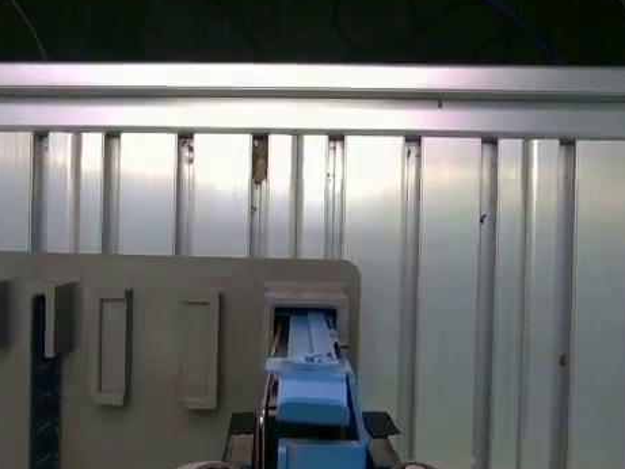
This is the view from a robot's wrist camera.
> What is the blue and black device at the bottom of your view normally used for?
Gripping and holding objects
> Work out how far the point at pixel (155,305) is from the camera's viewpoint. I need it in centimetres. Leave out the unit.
27.3
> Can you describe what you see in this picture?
My blue and black gripper is over a grey board with raised rectangular fittings and slots, which lies on a ribbed silver metal surface with a dark area beyond it.
